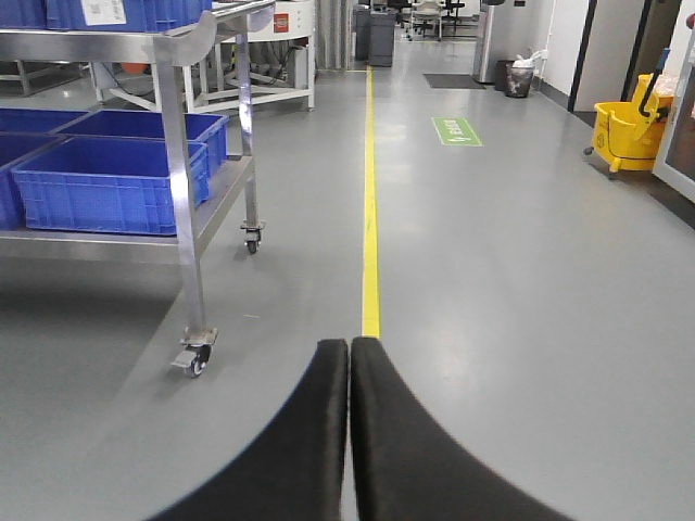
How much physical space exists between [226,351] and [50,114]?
1048 millimetres

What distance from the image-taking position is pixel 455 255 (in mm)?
2191

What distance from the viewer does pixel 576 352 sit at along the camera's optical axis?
1647mm

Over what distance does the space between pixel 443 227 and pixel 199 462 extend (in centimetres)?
153.5

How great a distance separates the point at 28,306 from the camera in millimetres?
1773

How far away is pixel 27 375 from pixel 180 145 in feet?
2.604

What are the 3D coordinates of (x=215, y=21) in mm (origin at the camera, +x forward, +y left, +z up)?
(1171, 285, 482)

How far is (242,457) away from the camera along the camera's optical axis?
7.2cm

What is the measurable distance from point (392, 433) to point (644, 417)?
159.4 cm

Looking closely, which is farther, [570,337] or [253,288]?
[253,288]

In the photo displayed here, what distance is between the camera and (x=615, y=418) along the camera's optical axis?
140.3 cm

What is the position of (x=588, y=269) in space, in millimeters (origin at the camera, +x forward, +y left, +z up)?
(2114, -939, -102)

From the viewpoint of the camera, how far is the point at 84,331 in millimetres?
1666

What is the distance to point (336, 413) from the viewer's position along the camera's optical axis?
85 millimetres

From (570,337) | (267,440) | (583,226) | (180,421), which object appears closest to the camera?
(267,440)

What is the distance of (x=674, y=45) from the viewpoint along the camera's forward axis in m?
2.968

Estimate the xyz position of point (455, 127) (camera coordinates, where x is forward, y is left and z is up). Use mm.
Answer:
(3986, -799, 861)

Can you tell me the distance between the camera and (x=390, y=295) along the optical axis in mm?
1901

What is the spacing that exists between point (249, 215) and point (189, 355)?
31.12 inches

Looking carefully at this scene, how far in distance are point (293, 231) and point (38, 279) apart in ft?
3.187

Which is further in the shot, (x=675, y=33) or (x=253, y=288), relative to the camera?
(x=675, y=33)

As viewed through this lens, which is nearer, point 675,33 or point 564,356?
point 564,356

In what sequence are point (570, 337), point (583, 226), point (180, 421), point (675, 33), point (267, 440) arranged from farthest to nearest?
1. point (675, 33)
2. point (583, 226)
3. point (570, 337)
4. point (180, 421)
5. point (267, 440)
